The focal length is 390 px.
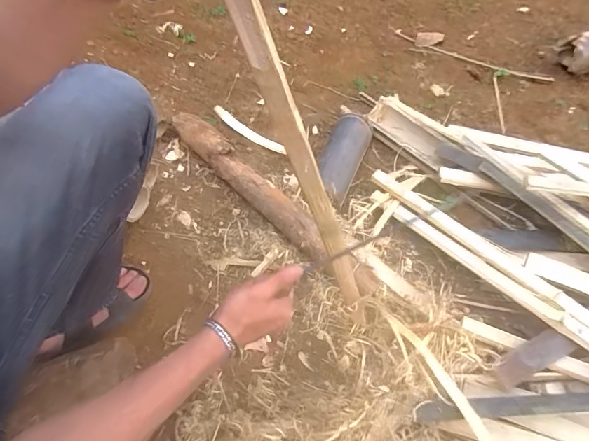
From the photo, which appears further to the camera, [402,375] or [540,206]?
[540,206]

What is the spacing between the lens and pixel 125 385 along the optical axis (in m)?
0.380

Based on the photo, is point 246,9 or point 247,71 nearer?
point 246,9

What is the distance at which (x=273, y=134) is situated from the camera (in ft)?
3.114

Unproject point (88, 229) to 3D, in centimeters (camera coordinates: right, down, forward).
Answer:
(-24.3, 1.0, 46.4)

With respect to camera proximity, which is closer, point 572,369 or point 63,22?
point 63,22

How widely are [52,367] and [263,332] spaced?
34.0 cm

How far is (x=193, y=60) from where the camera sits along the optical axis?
1082 millimetres

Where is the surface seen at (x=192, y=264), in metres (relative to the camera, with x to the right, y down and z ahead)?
(-0.202, 0.088, 0.777)

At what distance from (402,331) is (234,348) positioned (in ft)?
1.148

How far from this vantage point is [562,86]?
1.087 meters

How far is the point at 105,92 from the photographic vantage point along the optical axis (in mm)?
444

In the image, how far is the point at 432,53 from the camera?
1141 millimetres

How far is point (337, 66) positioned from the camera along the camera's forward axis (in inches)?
43.58

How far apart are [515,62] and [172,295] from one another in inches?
44.59

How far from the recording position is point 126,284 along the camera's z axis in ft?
2.313

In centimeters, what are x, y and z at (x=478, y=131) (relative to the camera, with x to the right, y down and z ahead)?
(46.3, -22.3, 98.9)

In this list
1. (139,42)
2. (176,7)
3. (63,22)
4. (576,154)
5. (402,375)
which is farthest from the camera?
(176,7)

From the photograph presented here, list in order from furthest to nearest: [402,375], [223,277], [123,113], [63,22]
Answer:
[223,277] > [402,375] > [123,113] > [63,22]

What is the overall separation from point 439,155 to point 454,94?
0.863 feet

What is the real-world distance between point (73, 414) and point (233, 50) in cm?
101.5

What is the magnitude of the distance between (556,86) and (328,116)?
0.651 meters

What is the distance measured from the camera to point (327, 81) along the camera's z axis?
1078 mm
